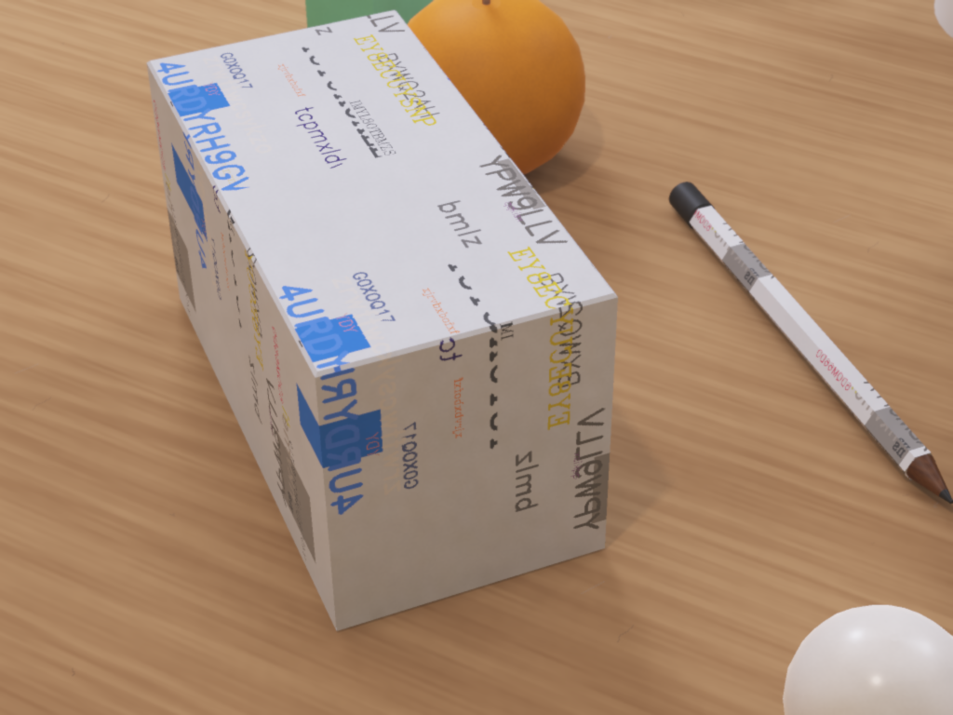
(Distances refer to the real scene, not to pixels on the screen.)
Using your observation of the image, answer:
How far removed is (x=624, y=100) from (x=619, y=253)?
8.5cm

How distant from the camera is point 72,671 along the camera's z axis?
0.411m

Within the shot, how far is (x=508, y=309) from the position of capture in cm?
38.5

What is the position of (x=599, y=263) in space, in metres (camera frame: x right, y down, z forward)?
(0.036, -0.027, 0.528)

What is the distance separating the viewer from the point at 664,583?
0.430 meters

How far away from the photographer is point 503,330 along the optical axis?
1.254 feet

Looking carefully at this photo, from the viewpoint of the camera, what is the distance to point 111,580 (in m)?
0.432

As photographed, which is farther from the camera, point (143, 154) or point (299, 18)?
point (299, 18)

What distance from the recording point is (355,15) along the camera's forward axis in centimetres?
59.1

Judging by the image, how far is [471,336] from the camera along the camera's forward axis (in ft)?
1.246

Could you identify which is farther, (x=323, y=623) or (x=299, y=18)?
(x=299, y=18)

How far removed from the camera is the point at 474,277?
39.4 cm

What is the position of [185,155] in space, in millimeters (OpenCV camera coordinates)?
(-71, -49, 447)

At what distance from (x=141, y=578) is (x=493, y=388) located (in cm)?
10.3

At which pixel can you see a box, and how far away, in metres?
(386,314), 0.384 metres

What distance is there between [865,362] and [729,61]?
6.28 inches

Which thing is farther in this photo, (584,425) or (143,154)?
(143,154)

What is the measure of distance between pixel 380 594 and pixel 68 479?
0.094m
